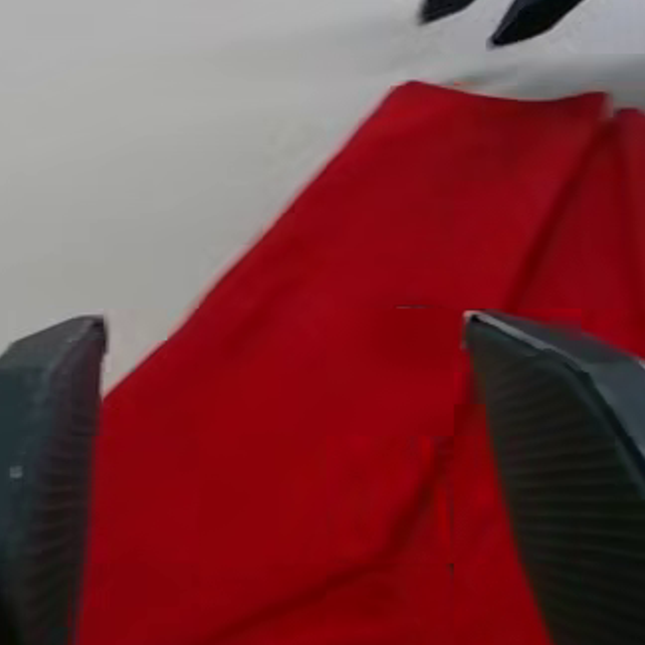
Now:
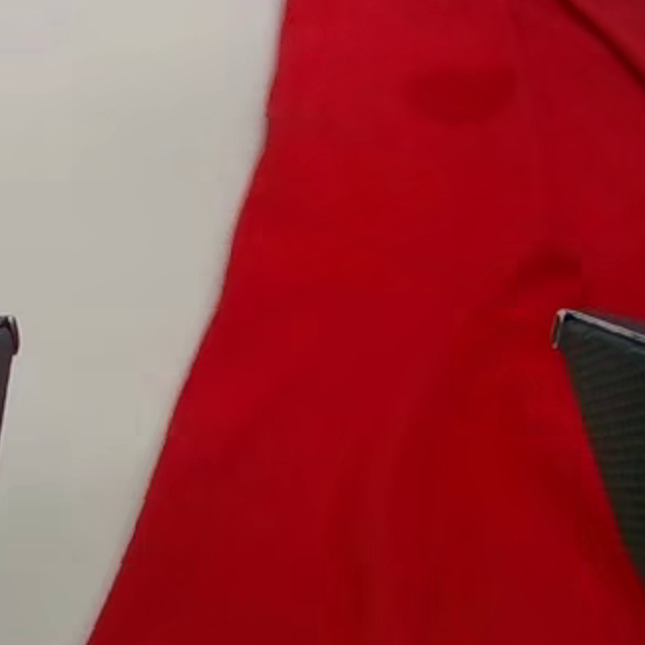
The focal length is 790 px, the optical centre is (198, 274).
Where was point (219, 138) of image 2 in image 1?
out of view
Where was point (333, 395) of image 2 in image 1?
out of view
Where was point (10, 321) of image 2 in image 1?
on the gripper
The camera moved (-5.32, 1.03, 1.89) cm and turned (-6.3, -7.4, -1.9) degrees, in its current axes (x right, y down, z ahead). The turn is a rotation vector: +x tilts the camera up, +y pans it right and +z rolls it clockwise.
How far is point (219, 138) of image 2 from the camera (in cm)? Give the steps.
Match in image 1: out of view, so can't triangulate
Depth: about 27.9 cm
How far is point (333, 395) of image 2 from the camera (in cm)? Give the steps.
Match in image 1: out of view, so can't triangulate
Depth: about 18.1 cm
